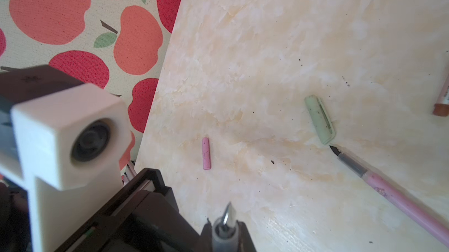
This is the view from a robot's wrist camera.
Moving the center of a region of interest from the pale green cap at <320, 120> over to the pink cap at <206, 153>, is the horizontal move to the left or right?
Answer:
left
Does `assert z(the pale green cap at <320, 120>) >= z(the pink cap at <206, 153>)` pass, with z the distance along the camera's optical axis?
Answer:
no
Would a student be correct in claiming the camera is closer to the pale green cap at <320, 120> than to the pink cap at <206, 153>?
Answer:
yes
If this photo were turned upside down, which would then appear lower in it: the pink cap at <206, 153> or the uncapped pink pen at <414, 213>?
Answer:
the pink cap
